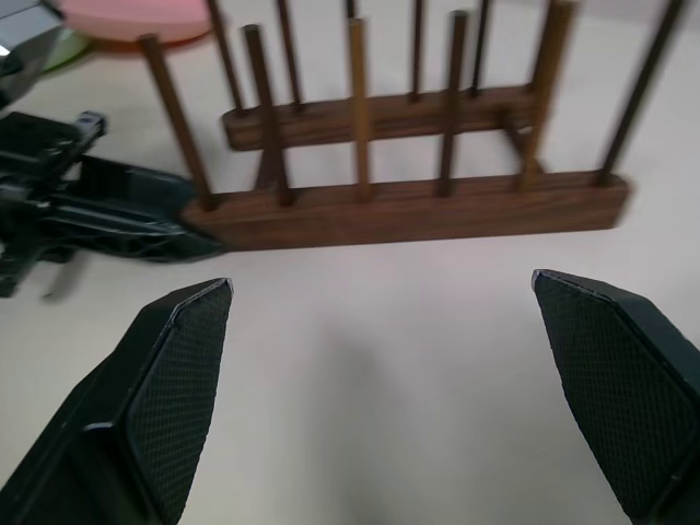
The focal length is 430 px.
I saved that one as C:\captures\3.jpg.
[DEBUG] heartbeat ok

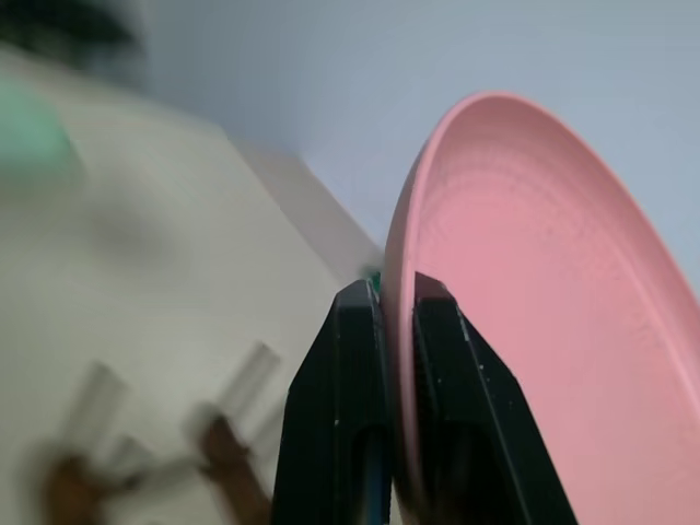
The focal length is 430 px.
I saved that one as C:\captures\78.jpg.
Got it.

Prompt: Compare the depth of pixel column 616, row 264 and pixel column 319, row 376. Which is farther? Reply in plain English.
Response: Pixel column 616, row 264 is further away.

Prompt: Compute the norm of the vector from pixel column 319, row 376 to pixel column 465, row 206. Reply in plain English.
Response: Best guess: 9.6 cm.

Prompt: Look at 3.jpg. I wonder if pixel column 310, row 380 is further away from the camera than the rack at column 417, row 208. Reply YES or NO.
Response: NO

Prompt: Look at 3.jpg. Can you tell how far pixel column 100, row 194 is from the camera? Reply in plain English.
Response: Close to 20.9 cm.

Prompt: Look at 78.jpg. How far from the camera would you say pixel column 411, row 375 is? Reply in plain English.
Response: Around 7.0 cm.

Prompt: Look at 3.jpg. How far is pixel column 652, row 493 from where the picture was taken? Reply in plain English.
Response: That's 6.3 cm.

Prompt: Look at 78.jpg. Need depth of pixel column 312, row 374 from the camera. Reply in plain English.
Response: The camera is 6.6 cm from pixel column 312, row 374.

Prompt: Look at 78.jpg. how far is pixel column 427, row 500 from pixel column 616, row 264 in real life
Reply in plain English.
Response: Around 17.9 cm.

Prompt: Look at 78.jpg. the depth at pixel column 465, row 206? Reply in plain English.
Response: 14.3 cm from the camera.

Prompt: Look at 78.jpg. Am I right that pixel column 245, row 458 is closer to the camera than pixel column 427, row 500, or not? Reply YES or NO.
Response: NO

